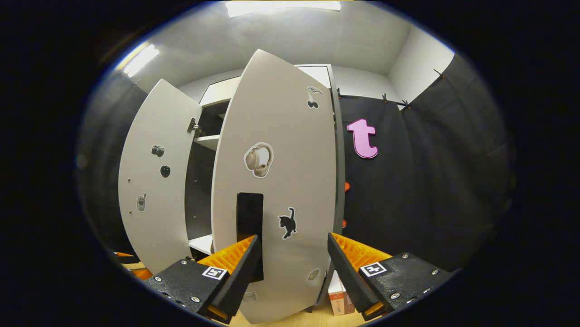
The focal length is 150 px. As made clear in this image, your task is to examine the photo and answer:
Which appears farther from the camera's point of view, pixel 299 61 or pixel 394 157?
pixel 299 61

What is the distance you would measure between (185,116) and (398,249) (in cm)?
128.1

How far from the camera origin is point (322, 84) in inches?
13.72

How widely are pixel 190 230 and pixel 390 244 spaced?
1011 mm

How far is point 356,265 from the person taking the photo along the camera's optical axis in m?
0.078

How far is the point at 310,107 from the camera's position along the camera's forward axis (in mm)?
291

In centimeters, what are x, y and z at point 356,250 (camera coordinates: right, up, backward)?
(5.7, -8.3, -9.8)

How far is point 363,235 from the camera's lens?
0.645 metres

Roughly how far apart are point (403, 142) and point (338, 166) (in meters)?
0.758

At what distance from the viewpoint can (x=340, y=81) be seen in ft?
5.010

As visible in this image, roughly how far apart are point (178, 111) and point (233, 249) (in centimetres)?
50.7

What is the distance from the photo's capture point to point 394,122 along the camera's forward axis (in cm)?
76.5

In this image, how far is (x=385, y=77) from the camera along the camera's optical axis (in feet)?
4.773

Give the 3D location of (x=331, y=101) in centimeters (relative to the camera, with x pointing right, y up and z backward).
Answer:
(11.2, 20.4, -35.3)

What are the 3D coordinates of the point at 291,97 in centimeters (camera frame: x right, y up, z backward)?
(0.1, 15.8, -26.1)

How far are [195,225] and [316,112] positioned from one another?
0.624 m

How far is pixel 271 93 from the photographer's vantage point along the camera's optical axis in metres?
0.231

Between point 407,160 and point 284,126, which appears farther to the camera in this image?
point 407,160

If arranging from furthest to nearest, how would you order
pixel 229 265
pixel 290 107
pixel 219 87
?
pixel 219 87 > pixel 290 107 > pixel 229 265

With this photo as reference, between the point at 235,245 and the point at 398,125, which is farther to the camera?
the point at 398,125

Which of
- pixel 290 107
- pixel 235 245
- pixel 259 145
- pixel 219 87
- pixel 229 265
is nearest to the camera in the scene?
pixel 229 265

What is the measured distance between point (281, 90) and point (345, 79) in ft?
6.214

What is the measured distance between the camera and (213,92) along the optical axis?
464 millimetres
